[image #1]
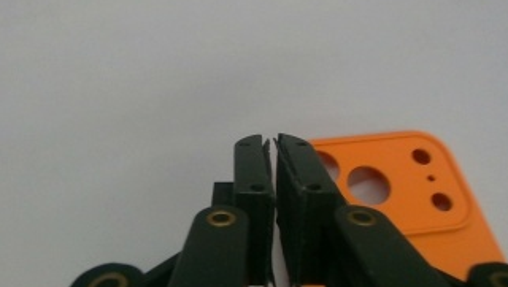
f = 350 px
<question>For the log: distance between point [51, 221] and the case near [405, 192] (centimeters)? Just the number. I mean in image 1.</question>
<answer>14.7</answer>
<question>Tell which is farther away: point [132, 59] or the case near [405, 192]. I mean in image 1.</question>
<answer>point [132, 59]</answer>
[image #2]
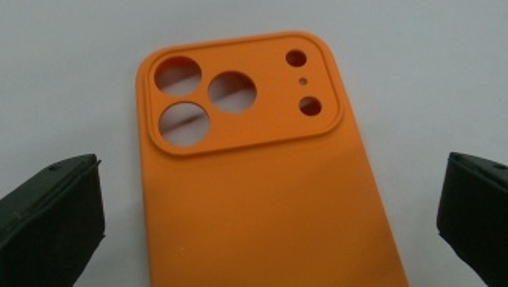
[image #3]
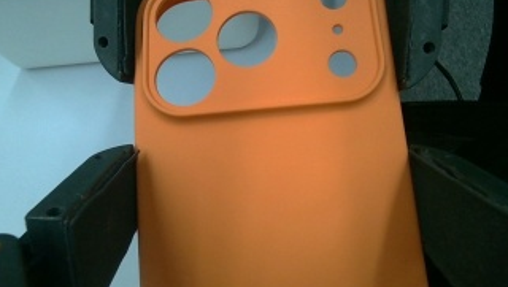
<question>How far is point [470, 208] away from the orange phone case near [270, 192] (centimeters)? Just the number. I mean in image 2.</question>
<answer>5.4</answer>
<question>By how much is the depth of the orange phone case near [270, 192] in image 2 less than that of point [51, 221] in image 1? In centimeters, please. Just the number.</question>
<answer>2.9</answer>
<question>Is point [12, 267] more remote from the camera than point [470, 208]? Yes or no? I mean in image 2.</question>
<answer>No</answer>
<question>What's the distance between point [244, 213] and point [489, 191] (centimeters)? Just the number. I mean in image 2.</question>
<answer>6.4</answer>
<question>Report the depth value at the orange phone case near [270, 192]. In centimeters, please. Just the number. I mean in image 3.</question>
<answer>8.4</answer>
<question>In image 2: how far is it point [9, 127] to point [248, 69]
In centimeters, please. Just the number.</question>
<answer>9.3</answer>
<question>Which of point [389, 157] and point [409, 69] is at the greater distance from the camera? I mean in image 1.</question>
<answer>point [409, 69]</answer>
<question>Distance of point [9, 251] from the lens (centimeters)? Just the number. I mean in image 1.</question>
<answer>13.4</answer>
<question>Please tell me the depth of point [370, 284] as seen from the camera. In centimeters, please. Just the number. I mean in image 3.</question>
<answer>8.1</answer>
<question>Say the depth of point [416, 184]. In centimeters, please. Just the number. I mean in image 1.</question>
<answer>14.3</answer>
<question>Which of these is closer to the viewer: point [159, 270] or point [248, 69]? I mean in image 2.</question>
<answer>point [159, 270]</answer>
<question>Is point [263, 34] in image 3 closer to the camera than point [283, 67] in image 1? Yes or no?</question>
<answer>No</answer>
